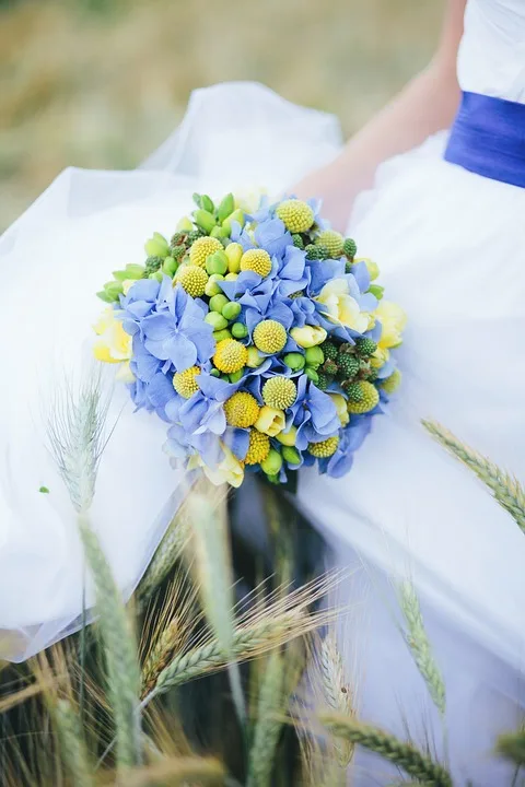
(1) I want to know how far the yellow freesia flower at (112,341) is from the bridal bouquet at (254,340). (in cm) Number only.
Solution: 11.0
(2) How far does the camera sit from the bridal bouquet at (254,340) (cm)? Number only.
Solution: 62.5
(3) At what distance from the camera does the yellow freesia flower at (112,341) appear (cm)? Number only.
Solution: 65.4
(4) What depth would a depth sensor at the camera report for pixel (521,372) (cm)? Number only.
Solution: 68.4
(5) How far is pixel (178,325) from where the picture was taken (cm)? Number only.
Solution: 62.4
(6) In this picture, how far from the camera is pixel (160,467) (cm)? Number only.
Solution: 68.4
